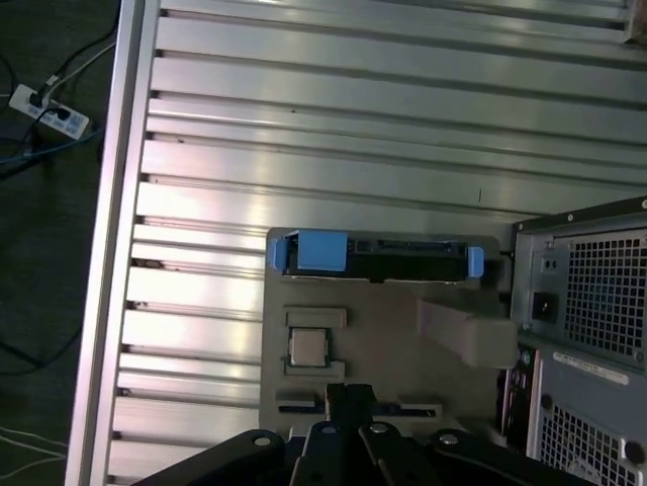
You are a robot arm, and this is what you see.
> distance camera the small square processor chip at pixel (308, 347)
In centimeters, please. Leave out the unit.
35.6
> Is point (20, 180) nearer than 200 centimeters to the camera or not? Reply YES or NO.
YES
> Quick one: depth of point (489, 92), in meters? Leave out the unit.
0.388
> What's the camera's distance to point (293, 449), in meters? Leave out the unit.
0.114
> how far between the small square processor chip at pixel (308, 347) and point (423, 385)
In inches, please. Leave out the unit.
4.4
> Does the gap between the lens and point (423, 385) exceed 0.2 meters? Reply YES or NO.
YES
